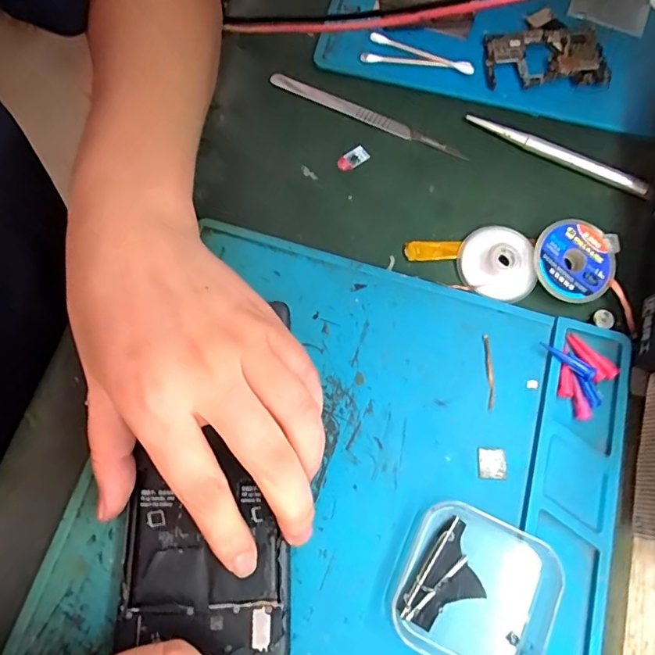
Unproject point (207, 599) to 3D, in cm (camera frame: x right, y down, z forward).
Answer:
(-5.2, 11.9, 20.7)

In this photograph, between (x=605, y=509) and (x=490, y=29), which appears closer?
(x=605, y=509)

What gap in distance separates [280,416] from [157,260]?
0.275 ft

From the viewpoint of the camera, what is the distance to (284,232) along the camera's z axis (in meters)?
0.27

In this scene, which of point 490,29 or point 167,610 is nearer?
point 167,610

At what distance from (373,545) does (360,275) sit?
5.43 inches

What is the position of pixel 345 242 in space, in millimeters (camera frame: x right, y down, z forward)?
(10, -49, 273)

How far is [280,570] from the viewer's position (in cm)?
21.2

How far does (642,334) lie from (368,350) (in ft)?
0.46

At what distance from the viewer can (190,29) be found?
275 mm

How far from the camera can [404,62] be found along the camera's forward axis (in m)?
0.30

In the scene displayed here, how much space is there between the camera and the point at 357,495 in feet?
0.75

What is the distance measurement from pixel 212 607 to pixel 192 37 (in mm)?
300

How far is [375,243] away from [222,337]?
0.393ft

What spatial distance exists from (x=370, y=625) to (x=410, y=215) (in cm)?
21.5

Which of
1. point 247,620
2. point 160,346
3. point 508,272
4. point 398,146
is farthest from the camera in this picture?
point 398,146

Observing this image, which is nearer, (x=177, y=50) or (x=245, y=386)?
(x=245, y=386)

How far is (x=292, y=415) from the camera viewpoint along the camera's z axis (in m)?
0.19

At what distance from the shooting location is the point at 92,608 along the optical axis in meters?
0.21

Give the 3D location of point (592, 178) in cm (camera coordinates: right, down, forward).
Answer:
(15.9, -9.0, 28.5)

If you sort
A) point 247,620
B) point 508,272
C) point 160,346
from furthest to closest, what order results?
point 508,272
point 247,620
point 160,346

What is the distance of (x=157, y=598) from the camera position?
20.6cm

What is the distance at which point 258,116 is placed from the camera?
0.30 meters
